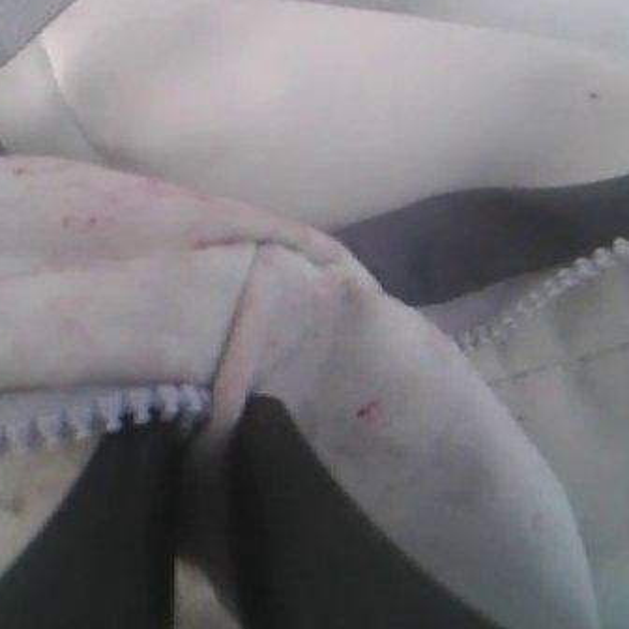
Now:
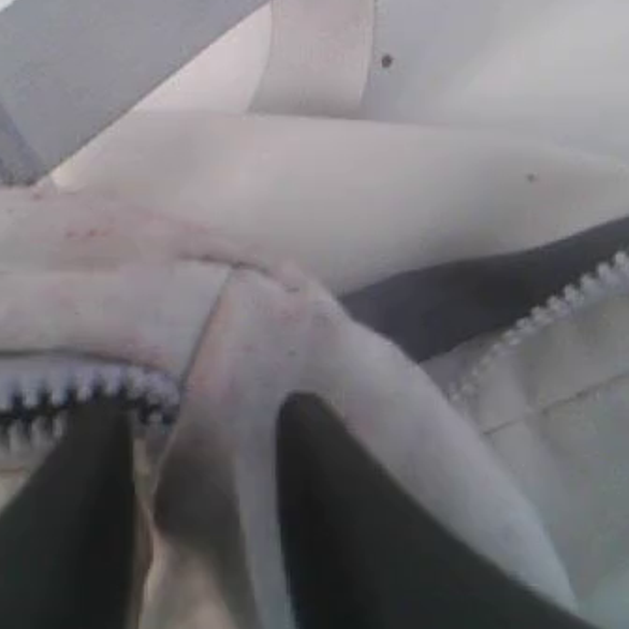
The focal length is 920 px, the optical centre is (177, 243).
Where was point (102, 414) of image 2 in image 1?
on the gripper
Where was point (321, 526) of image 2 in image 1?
on the gripper
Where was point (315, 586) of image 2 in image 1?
on the gripper
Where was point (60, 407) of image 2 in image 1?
moved
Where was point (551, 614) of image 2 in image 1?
on the gripper
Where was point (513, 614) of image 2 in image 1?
on the gripper
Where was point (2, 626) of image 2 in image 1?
on the gripper
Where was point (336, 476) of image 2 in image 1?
on the gripper
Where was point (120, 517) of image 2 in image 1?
on the gripper
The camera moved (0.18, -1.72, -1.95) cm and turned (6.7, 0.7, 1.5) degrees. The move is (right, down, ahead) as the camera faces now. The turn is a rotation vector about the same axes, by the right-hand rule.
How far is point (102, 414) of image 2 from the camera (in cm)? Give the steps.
In image 1: it moves with the camera, so can't triangulate
Depth ≈ 11.2 cm
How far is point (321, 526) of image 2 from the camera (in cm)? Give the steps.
In image 1: it moves with the camera, so can't triangulate
Depth ≈ 9.0 cm
